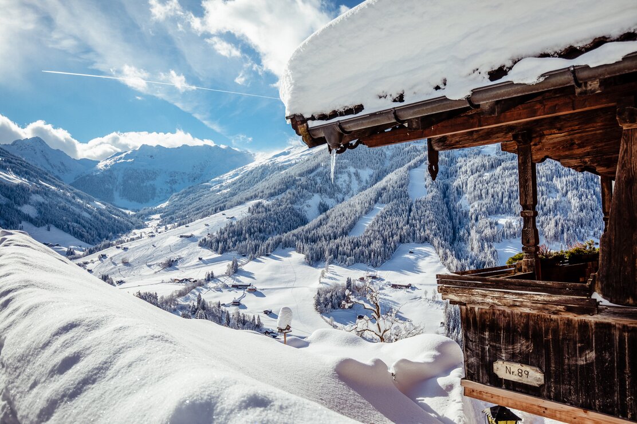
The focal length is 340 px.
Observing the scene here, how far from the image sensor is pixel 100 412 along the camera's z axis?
7.12 ft

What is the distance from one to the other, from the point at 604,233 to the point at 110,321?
477cm

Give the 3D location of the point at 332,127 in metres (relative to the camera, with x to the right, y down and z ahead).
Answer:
(0.15, -0.92, 3.64)

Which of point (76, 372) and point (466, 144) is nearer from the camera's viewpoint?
point (76, 372)

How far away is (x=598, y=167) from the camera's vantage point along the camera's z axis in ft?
21.3

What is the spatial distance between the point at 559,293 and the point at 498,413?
5.22m

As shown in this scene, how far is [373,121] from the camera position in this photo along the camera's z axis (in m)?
3.38

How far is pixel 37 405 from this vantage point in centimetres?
241

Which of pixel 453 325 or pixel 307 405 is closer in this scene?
pixel 307 405

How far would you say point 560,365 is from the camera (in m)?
3.61

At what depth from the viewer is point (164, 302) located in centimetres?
7075

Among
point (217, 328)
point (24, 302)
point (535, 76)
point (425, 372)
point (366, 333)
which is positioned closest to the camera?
point (535, 76)

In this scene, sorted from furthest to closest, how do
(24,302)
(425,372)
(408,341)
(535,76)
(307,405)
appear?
(408,341) → (425,372) → (24,302) → (535,76) → (307,405)

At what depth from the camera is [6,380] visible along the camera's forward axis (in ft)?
9.09

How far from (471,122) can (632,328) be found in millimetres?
2520

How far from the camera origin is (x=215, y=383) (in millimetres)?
2189

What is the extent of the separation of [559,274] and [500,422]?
3583 mm

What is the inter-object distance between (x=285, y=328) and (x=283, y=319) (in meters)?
0.50

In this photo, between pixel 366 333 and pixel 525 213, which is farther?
pixel 366 333

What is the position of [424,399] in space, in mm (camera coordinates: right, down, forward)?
(2878, 5088, 9094)

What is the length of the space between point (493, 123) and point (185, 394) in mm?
3709

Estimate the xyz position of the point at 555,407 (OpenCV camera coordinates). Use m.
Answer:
(2.58, 2.13, 3.66)

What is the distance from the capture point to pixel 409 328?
33.7 m
